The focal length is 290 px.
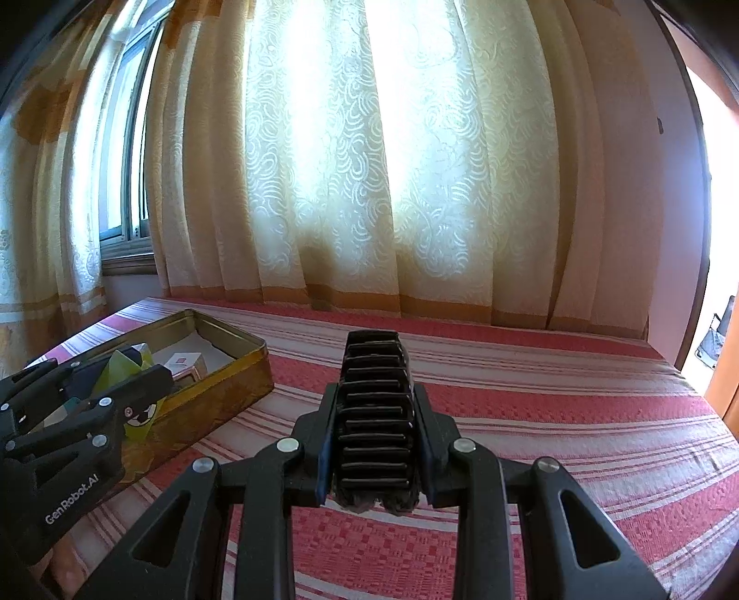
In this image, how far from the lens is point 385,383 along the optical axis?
0.10m

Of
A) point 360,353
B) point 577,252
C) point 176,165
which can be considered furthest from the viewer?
point 176,165

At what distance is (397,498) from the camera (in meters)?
0.07

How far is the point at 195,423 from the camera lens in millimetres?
194

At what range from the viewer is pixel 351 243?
1.409ft

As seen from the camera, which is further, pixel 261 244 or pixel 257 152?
pixel 261 244

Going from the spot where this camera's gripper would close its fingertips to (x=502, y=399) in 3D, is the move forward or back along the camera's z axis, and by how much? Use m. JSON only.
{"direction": "forward", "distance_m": 0.136}

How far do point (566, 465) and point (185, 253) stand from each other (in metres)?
0.70

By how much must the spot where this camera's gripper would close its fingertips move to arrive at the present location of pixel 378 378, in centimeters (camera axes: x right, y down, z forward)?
(0.1, -1.4, -2.5)

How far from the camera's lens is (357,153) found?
36.0 centimetres

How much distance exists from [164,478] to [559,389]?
0.41 m

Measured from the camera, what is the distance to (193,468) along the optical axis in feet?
0.20

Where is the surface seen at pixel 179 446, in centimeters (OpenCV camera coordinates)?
(-16.3, 10.8, 18.0)

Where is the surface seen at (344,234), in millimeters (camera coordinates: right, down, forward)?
(-45, -131, 429)

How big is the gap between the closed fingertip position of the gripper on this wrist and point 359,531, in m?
0.10

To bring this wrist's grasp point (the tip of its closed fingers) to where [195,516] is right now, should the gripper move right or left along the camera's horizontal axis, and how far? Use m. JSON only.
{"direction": "left", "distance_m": 0.043}

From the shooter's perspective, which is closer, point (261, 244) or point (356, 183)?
point (356, 183)

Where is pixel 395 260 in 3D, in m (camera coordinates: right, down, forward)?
(0.034, -0.090, 0.435)

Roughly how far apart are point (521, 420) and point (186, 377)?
0.31m

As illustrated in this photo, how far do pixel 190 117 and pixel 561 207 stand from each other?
0.69 m

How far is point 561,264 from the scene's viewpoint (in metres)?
0.37

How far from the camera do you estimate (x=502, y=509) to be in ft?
0.16

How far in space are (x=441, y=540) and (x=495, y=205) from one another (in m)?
0.43

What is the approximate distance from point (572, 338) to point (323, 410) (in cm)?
46.0

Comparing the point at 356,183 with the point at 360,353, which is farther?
the point at 356,183

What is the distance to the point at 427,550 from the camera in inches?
4.98

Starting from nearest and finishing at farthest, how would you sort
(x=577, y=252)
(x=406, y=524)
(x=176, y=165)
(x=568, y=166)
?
(x=406, y=524)
(x=568, y=166)
(x=577, y=252)
(x=176, y=165)
